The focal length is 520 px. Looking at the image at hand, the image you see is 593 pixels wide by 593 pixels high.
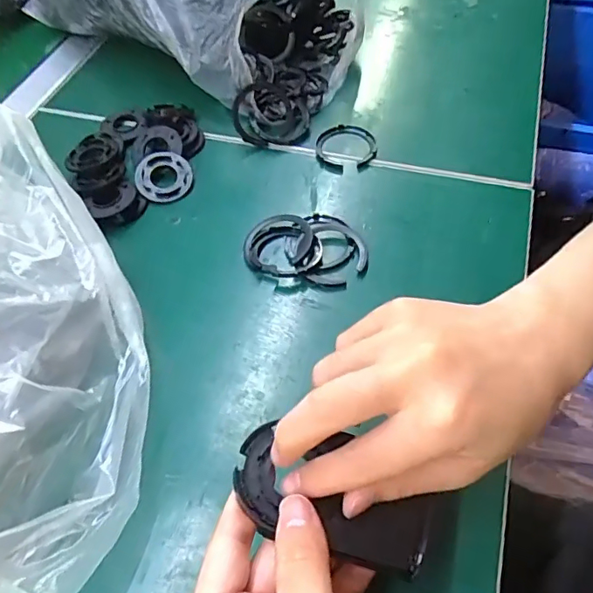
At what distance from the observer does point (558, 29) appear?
1.093 m

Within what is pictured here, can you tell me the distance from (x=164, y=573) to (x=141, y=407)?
86mm

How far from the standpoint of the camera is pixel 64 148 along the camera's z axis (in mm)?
483

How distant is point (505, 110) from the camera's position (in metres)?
0.476

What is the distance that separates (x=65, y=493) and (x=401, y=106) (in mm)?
392

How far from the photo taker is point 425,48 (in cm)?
51.1

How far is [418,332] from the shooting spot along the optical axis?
0.740 ft

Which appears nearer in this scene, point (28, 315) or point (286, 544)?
point (286, 544)

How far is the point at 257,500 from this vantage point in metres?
0.228

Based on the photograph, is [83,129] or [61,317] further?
[83,129]

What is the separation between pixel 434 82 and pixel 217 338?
309 millimetres

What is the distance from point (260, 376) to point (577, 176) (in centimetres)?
75.3

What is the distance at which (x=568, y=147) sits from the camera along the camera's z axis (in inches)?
33.60

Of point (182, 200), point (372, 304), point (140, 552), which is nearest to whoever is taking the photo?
point (140, 552)

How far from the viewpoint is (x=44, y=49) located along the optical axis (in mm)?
581

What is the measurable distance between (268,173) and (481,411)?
0.281m

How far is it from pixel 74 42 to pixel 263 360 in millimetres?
449

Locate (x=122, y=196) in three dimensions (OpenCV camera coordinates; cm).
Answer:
(-13.3, -7.7, 39.9)

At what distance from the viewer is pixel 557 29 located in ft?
3.586

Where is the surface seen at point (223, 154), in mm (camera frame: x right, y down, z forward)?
(-62, -121, 443)

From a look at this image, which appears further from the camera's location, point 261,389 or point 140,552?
point 261,389

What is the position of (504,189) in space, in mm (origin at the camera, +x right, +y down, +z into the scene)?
(160, -82, 401)

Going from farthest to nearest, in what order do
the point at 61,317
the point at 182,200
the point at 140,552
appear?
the point at 182,200 > the point at 61,317 > the point at 140,552
